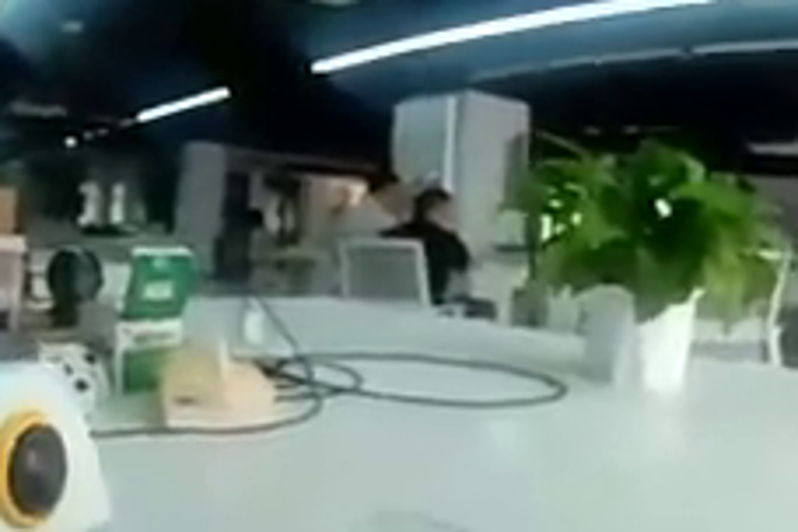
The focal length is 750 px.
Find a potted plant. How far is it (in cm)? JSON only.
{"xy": [656, 236], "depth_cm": 85.3}
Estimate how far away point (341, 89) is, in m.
5.577
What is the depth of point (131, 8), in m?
4.395
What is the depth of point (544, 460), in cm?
60.4
